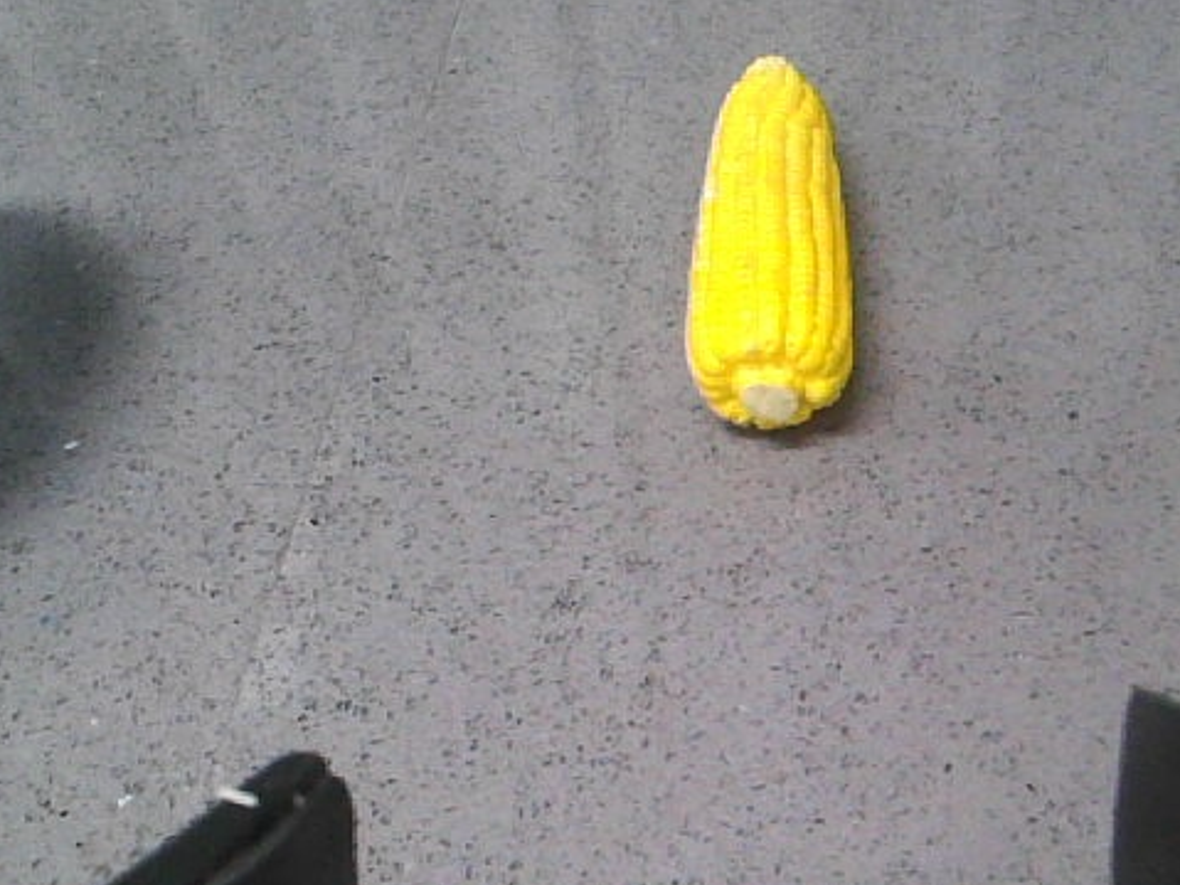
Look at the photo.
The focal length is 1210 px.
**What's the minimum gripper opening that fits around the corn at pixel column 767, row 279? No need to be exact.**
Edge to edge, the corn at pixel column 767, row 279 spans 5 centimeters.

